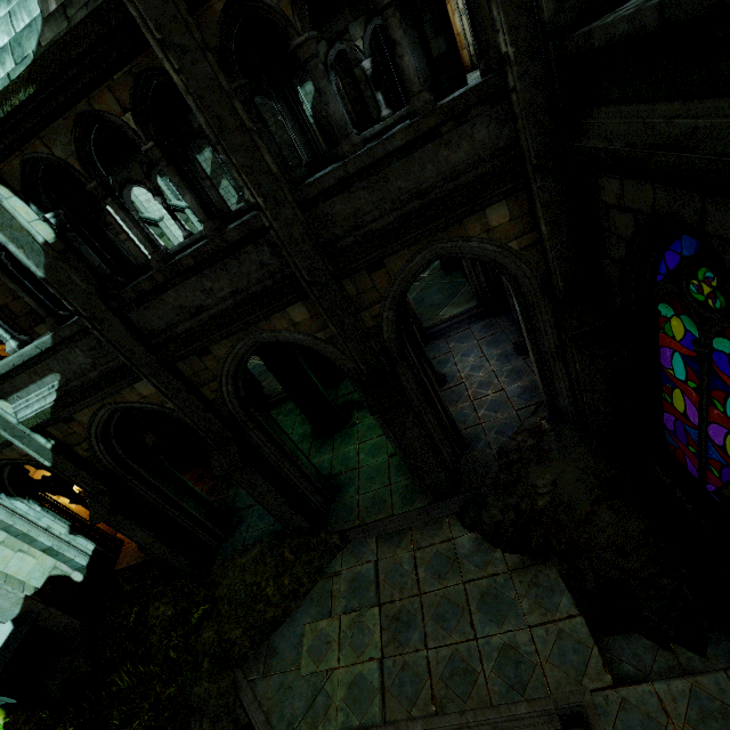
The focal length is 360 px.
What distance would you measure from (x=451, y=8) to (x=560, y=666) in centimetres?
2271

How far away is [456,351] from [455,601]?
6663 millimetres

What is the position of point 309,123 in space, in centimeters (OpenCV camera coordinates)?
(-140, -611, 924)

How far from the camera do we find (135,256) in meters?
11.0

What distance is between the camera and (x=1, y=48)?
3986 millimetres

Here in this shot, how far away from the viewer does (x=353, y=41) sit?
830cm

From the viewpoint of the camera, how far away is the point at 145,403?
6.65m

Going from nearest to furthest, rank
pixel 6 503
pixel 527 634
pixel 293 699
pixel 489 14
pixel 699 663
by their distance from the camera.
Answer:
1. pixel 489 14
2. pixel 699 663
3. pixel 527 634
4. pixel 293 699
5. pixel 6 503

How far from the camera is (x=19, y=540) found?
28.5 feet

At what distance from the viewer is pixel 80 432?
704cm

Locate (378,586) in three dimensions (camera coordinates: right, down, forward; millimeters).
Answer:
(247, 4181, 6879)

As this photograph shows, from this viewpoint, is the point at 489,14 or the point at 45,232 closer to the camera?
the point at 489,14

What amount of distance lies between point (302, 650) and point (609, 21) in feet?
30.6

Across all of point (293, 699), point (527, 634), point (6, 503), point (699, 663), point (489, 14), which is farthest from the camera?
point (6, 503)

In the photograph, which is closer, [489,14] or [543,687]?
[489,14]

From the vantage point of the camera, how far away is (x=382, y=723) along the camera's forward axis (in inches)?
209

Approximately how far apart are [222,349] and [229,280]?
126 cm

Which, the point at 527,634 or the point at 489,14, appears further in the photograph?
the point at 527,634

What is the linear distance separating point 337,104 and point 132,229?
3.27 meters

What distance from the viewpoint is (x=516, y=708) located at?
15.7 ft

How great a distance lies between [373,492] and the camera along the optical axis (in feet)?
27.6

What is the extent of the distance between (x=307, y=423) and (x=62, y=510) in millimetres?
6564

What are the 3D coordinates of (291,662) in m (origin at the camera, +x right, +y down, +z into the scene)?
(-1.33, 5.35, 6.57)
